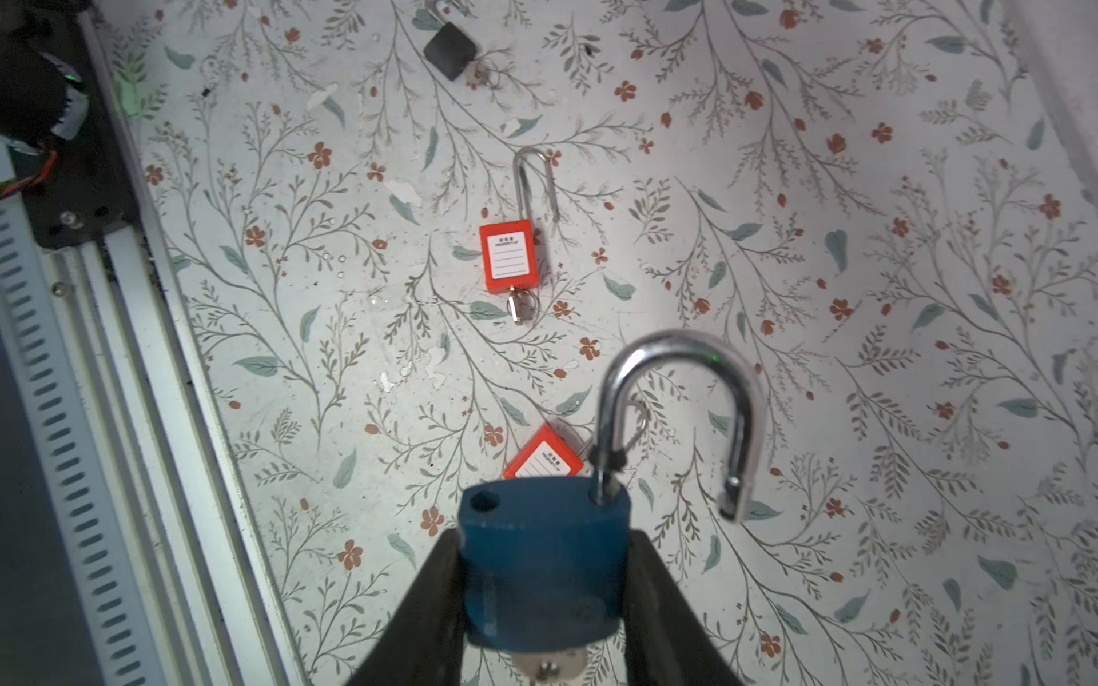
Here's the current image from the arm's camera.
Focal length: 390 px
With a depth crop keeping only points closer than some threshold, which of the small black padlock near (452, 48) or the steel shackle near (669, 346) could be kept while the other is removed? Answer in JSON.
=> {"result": "the steel shackle"}
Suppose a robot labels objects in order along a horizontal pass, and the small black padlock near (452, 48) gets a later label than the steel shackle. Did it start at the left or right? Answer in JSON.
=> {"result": "right"}
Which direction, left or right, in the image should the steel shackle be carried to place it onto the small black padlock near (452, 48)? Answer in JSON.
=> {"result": "left"}
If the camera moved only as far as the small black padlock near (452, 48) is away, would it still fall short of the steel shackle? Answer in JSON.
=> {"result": "no"}
